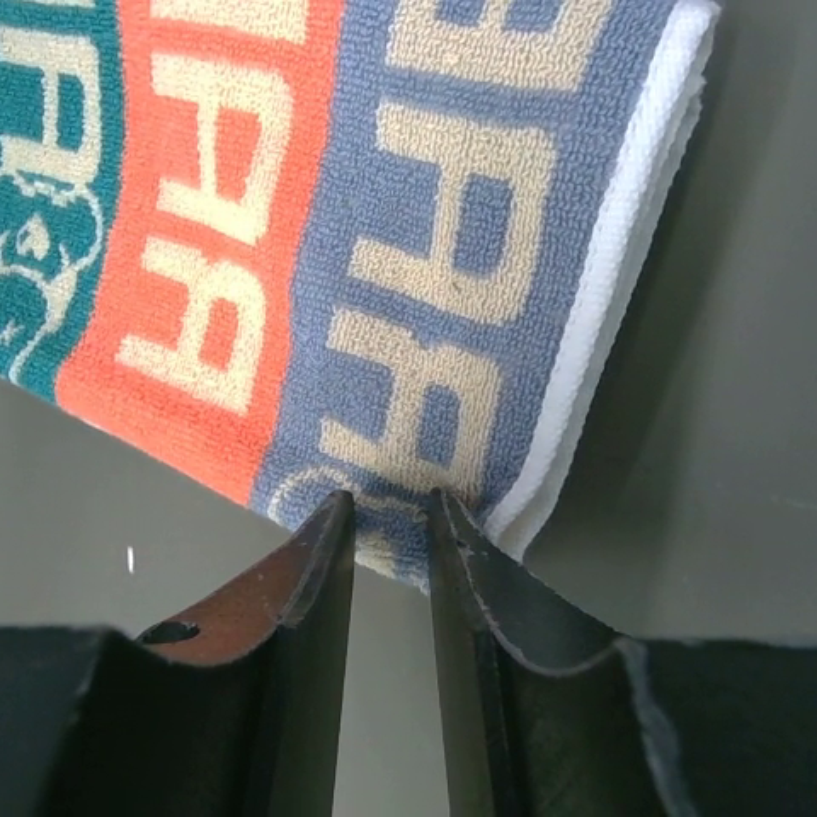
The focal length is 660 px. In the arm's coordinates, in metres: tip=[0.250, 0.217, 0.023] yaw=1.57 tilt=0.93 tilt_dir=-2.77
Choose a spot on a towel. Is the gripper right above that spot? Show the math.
Towel: at (315, 247)
Going straight down, the gripper lands at: (393, 513)
Offset right in the picture ~ -0.018 m
Offset up in the picture ~ 0.061 m
Picture right, in the arm's axes = (cos(yaw), sin(yaw)) = (cos(1.57), sin(1.57)) = (0.001, 1.000)
Picture up, in the arm's axes = (-sin(yaw), cos(yaw)) = (-1.000, 0.001)
Move = offset right * picture right + offset up * picture up = -0.018 * (0.001, 1.000) + 0.061 * (-1.000, 0.001) = (-0.061, -0.018) m
New position = tip + move = (0.250, 0.217) + (-0.061, -0.018) = (0.189, 0.199) m
Length of the move = sqrt((-0.061)**2 + (-0.018)**2) = 0.064 m
Lined up (within 0.02 m)? 0.064 >= 0.02, so no
